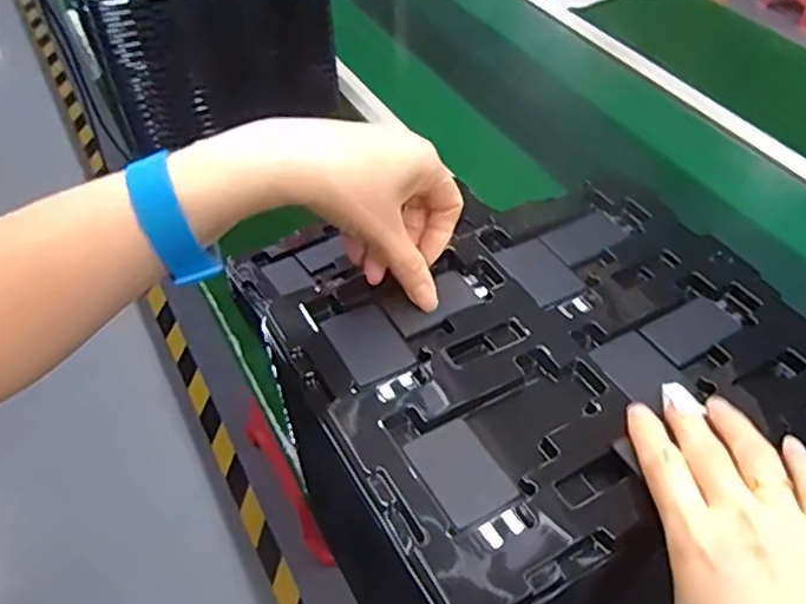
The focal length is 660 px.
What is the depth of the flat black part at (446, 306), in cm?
39.3
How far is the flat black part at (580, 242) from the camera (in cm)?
43.7
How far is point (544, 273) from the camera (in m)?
0.407
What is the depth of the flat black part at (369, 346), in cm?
37.3
